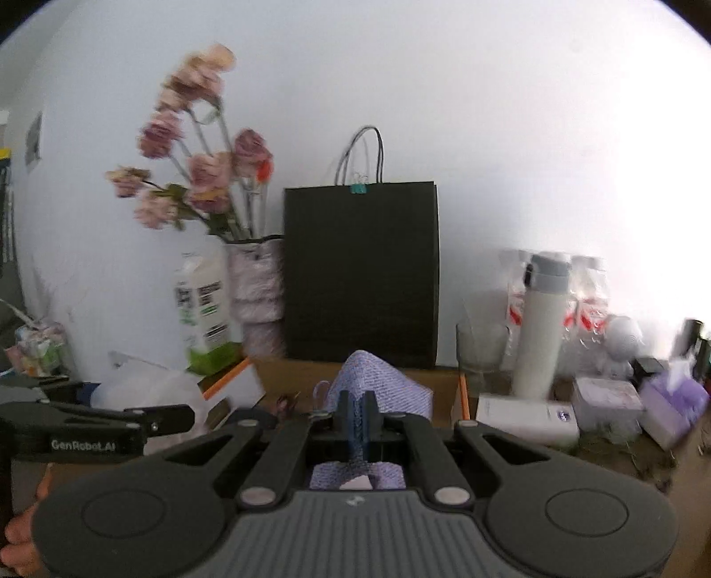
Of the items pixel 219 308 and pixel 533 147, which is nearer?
pixel 533 147

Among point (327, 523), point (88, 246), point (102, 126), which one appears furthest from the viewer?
point (88, 246)

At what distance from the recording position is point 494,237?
512mm

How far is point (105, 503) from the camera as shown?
0.042m

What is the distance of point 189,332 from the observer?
0.573m

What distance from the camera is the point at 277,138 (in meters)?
0.566

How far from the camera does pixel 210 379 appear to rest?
57.4 centimetres

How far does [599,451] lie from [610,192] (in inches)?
16.31

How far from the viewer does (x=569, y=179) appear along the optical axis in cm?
43.0

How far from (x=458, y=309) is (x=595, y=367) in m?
0.283

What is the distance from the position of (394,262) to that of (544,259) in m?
0.212

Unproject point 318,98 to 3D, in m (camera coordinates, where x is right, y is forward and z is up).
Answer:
(-0.071, 0.516, 0.415)

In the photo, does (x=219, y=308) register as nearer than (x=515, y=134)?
No

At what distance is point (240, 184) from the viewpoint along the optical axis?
18.71 inches

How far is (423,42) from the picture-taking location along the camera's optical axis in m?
0.418

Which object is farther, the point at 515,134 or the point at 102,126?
the point at 102,126

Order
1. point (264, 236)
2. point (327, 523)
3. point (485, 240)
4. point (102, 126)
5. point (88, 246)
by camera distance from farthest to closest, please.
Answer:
point (88, 246)
point (102, 126)
point (264, 236)
point (485, 240)
point (327, 523)

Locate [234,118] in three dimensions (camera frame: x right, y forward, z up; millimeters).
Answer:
(-259, 577, 430)

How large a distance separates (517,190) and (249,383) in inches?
21.00

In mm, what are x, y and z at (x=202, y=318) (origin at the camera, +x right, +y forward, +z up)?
(-278, 555, 3)

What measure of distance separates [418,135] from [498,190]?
0.164 metres

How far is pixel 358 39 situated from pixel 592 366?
728mm

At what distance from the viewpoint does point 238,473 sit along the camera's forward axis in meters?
0.069
